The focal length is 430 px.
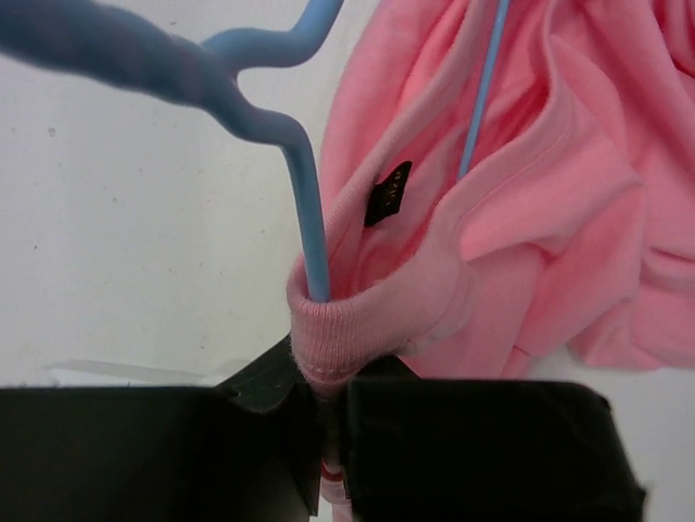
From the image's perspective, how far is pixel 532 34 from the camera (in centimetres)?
18.1

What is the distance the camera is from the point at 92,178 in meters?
0.327

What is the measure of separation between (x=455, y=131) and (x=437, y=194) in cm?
2.9

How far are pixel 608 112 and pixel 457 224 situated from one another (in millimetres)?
83

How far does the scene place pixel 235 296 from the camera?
29.1cm

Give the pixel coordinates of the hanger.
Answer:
[311, 216]

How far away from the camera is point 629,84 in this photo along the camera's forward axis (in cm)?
17.5

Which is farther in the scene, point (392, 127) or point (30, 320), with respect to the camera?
point (30, 320)

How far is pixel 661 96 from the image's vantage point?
0.167 m

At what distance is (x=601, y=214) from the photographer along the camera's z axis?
0.175 metres

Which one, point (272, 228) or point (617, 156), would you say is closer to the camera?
point (617, 156)

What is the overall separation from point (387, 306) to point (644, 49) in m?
0.158

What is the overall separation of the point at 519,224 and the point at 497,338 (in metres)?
0.059

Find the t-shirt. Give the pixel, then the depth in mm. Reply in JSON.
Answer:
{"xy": [543, 216], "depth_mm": 171}

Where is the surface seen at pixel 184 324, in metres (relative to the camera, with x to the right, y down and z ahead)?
(-0.118, 0.047, 0.309)

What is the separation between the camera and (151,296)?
31.8cm

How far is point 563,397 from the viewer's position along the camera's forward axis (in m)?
0.033

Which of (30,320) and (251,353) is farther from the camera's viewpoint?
(30,320)

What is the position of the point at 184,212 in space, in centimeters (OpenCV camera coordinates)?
(-11.4, -3.3, 29.9)
